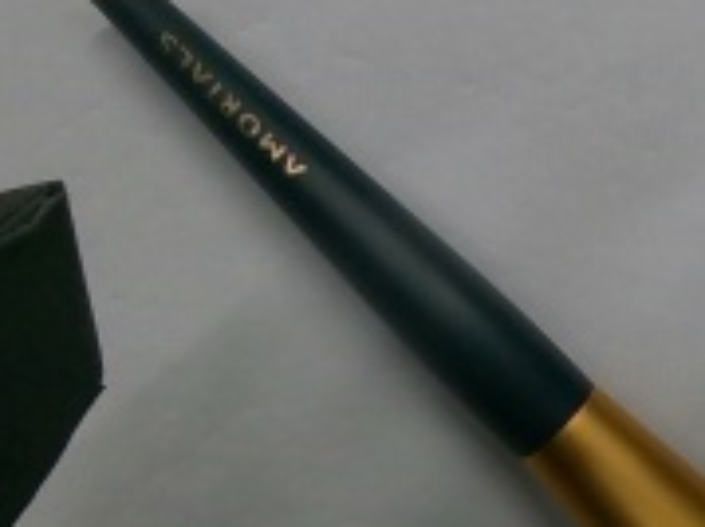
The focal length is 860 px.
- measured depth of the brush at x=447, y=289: 129 mm.
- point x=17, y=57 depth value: 148 mm.
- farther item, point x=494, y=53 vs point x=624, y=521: Point x=494, y=53.
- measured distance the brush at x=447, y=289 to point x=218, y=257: 39 mm.
